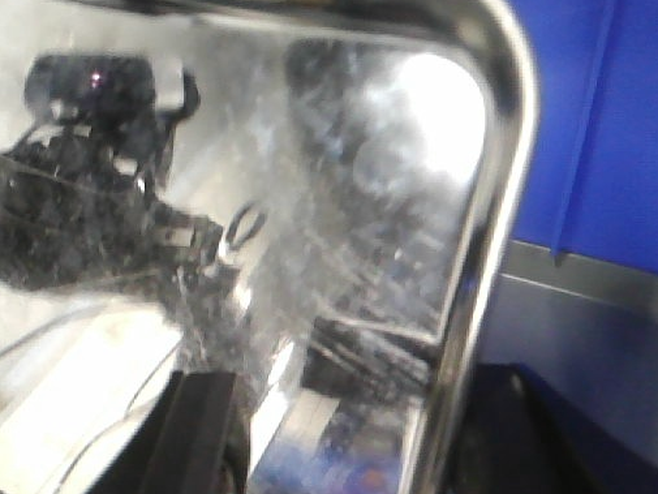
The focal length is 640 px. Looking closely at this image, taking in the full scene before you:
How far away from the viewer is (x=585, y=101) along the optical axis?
0.838 feet

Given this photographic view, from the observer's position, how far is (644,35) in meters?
0.231

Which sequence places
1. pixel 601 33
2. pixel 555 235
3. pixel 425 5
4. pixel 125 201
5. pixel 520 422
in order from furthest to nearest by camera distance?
pixel 555 235, pixel 601 33, pixel 125 201, pixel 425 5, pixel 520 422

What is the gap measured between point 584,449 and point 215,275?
9.7 cm

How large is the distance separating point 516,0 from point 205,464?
0.224m

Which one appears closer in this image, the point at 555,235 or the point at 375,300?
the point at 375,300

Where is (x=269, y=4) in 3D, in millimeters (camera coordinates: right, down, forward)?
(-14, -56, 150)

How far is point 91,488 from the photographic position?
0.277ft

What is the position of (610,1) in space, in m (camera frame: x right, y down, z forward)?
(0.101, -0.088, 0.231)

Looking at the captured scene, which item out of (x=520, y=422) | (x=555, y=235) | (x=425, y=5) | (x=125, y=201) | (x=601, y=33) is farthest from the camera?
(x=555, y=235)

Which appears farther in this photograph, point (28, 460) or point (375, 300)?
point (28, 460)

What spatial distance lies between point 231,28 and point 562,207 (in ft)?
0.621

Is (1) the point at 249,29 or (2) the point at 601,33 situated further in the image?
(2) the point at 601,33

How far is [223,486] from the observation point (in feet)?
0.295

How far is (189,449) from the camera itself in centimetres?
9.2

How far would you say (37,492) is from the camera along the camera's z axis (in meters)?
0.190

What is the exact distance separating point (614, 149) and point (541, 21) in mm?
58

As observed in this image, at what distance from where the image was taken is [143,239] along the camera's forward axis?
0.169m

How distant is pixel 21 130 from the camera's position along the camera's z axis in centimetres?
18.1

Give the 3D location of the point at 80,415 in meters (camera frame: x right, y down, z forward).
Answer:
(-0.069, 0.047, 0.183)

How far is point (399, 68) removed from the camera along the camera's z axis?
0.452 feet

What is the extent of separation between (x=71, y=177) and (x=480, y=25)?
0.376 ft

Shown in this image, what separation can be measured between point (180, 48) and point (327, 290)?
7.2 centimetres
